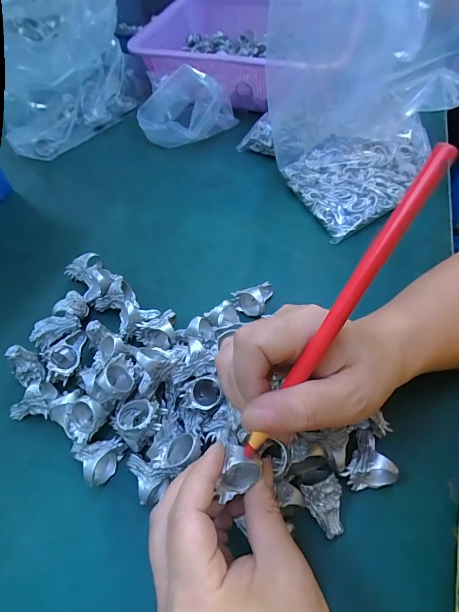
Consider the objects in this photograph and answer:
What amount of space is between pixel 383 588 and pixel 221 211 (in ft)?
1.180

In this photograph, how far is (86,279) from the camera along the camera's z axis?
0.339 m

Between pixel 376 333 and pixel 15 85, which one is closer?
pixel 376 333

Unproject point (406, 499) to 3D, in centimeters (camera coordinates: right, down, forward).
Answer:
(11.9, 13.0, 23.0)

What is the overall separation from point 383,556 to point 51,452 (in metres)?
0.241

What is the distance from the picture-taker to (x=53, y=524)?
9.37 inches

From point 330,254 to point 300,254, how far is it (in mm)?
31

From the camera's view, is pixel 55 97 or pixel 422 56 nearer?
pixel 422 56

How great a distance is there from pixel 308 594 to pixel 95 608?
5.74 inches

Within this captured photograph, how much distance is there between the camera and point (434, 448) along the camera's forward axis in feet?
0.828

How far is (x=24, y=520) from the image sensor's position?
241 millimetres

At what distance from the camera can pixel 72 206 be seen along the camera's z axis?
424mm

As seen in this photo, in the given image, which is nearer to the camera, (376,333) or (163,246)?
(376,333)

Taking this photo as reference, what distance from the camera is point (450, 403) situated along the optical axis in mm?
265

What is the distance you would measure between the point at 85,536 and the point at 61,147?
48.3 cm

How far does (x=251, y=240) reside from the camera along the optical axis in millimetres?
376

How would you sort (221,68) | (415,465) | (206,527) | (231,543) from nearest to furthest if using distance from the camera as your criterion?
1. (206,527)
2. (231,543)
3. (415,465)
4. (221,68)

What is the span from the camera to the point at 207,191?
425mm

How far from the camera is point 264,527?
0.564ft

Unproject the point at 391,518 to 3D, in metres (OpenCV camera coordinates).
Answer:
(0.106, 0.139, 0.223)

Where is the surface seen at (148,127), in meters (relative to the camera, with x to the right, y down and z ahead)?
(-0.110, -0.242, 0.465)

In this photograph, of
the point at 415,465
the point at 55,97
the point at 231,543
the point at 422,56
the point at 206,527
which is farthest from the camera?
the point at 55,97

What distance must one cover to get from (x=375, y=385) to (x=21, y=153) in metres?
0.516
